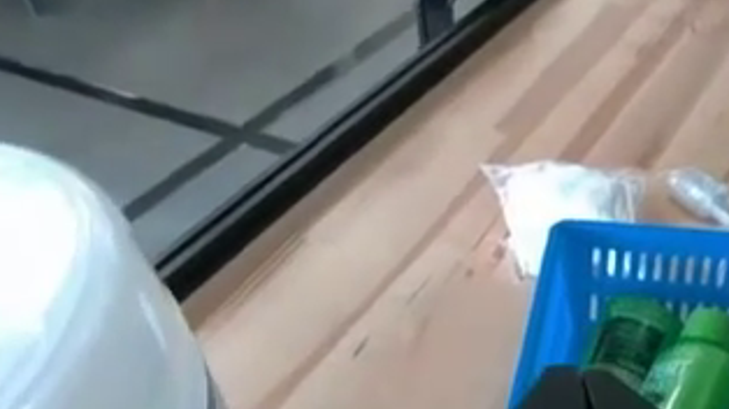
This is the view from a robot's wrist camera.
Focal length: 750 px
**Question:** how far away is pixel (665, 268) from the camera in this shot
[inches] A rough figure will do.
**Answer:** 13 inches

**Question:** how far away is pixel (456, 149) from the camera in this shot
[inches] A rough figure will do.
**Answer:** 20 inches

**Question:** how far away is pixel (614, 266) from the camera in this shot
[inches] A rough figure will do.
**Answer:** 13 inches

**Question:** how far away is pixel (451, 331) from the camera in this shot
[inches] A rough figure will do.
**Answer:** 15 inches

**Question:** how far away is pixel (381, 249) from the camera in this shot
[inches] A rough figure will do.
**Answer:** 17 inches

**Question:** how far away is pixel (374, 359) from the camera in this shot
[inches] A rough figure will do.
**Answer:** 14 inches

